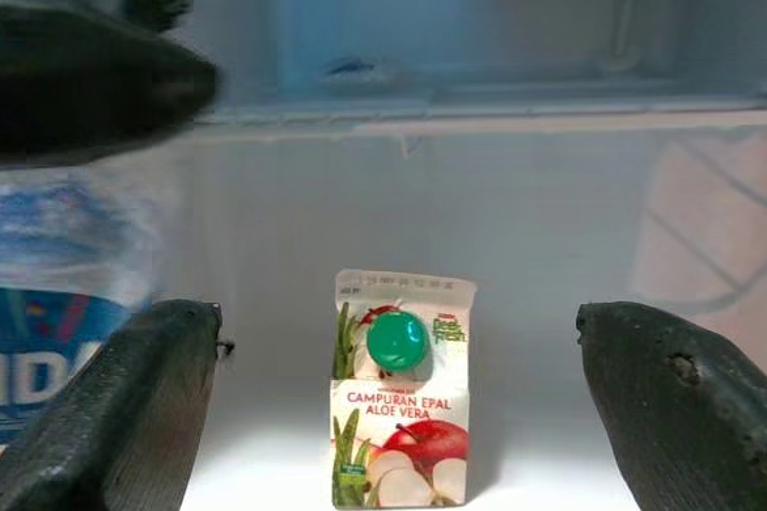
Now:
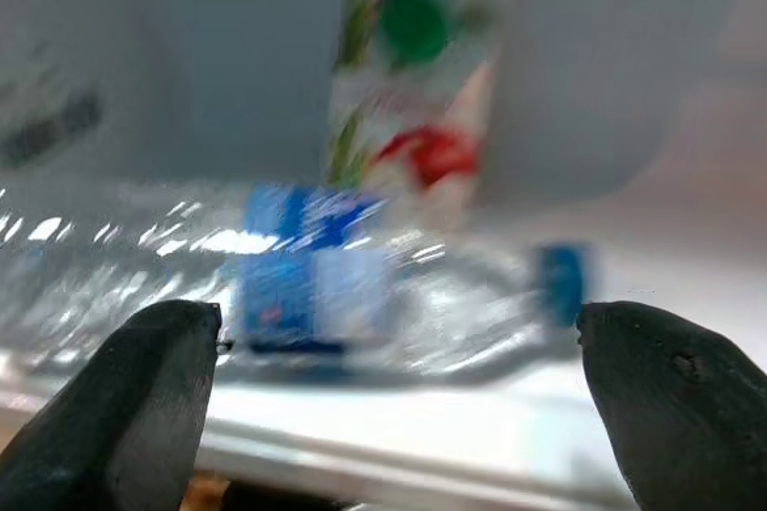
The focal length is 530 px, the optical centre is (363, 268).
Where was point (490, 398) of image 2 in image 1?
out of view
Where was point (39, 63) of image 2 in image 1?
hidden
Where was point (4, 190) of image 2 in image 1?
hidden
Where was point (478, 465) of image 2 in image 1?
out of view
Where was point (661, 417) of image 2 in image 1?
on the gripper
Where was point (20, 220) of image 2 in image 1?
hidden
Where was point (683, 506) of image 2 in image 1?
on the gripper
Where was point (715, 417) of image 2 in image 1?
on the gripper
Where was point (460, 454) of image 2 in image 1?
out of view
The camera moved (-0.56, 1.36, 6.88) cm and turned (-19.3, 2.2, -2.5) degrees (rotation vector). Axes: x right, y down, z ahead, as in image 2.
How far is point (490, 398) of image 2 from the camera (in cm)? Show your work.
Same point in image 1: out of view, so can't triangulate
Depth ≈ 17.2 cm
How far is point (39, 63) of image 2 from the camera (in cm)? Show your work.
Same point in image 1: hidden, so can't triangulate
Depth ≈ 20.8 cm
